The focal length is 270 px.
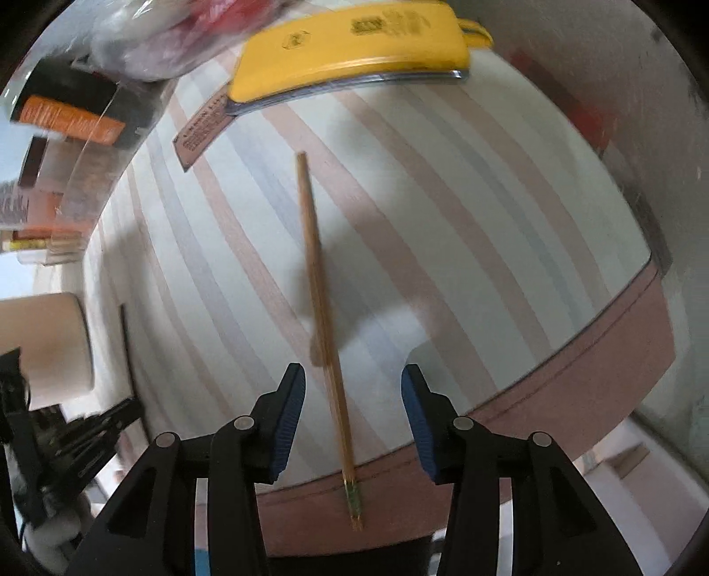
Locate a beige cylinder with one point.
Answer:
[48, 341]

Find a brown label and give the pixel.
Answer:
(202, 129)

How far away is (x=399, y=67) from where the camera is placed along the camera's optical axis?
0.114 meters

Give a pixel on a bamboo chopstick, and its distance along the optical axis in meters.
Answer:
(325,318), 0.147 meters

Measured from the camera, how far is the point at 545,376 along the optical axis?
118 mm

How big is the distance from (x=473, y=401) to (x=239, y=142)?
22.0 centimetres

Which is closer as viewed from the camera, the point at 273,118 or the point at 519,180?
the point at 519,180

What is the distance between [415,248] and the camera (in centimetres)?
13.4

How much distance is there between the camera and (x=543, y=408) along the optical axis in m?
0.119

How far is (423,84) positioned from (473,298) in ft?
0.426

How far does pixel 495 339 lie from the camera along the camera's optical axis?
0.413 feet

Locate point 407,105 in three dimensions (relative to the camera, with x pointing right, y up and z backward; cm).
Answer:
(3.1, 11.4, -12.7)

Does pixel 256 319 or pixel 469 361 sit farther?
pixel 256 319

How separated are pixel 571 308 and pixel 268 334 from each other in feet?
0.574

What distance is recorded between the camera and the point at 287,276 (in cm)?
15.2

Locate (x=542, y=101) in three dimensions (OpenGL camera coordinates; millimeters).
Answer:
(116, 124, -104)

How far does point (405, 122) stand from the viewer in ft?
0.422

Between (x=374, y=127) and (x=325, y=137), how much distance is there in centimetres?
3.0

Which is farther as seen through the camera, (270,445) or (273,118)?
(273,118)

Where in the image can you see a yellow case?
(354, 49)

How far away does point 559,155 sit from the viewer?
107 millimetres
